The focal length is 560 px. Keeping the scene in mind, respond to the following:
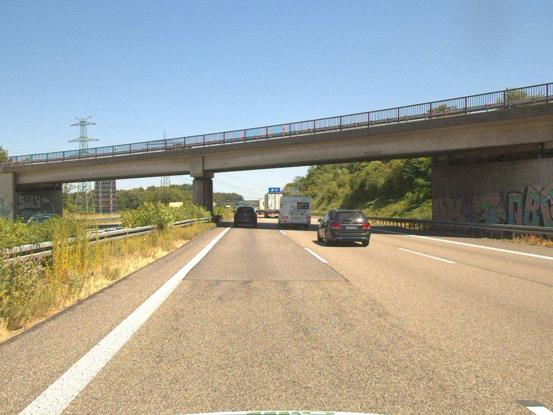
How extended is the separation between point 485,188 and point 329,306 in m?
33.4

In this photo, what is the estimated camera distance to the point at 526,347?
639 cm

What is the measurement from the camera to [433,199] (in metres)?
50.3

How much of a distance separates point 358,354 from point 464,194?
3933cm

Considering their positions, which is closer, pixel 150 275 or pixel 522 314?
pixel 522 314

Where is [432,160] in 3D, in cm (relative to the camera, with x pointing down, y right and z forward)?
(-402, 1395, 5013)

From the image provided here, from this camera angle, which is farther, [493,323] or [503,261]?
[503,261]

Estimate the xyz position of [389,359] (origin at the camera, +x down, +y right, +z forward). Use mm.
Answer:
(1488, 1156, 5777)

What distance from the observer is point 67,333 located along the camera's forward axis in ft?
22.0

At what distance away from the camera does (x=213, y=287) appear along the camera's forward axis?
422 inches

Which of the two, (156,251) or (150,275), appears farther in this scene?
(156,251)

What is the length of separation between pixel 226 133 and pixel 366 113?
13.2 m

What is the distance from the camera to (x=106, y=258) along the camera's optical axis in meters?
14.3

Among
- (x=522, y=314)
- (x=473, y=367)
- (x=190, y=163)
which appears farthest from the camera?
(x=190, y=163)

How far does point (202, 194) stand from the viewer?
50.2 meters

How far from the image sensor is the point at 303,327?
7.37m

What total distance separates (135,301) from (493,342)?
5.47 meters

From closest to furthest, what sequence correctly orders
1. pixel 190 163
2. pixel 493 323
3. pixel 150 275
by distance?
pixel 493 323
pixel 150 275
pixel 190 163

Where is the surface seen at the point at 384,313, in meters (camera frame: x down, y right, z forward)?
(1.50, 1.61, 8.36)

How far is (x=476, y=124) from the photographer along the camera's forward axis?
3307cm

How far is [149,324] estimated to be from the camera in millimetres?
7305

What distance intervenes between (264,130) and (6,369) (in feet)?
129

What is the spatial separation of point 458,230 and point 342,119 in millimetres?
10510
